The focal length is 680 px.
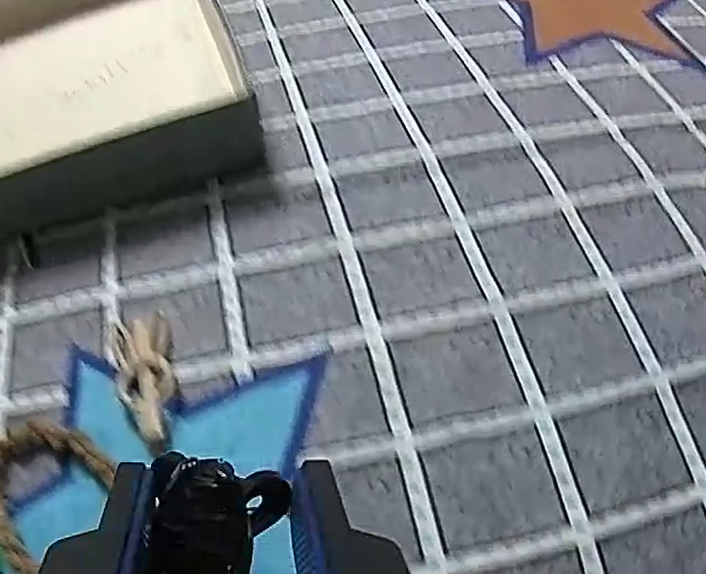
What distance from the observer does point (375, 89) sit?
29.8cm

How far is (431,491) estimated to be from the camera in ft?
0.598

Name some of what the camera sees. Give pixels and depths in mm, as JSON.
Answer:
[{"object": "shallow tray", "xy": [18, 116], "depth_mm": 306}]

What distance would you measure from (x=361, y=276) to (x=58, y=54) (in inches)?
9.38

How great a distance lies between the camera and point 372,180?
0.854 feet

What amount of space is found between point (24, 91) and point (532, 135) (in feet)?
0.847

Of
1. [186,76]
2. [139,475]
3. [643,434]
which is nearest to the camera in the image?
[139,475]

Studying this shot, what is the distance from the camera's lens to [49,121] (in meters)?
0.300

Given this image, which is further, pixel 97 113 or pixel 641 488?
pixel 97 113

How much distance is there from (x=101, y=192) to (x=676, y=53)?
29.3cm

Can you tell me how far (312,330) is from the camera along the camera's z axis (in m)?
0.218

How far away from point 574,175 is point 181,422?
175 millimetres

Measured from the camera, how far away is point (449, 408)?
0.199 m

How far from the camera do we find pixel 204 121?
24.4 cm

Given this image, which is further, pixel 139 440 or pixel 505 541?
pixel 139 440

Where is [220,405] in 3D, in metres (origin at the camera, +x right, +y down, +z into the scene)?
(-0.040, 0.037, 0.203)

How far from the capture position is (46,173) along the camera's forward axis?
234 millimetres

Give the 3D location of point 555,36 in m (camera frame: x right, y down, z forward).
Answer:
(0.109, -0.128, 0.322)
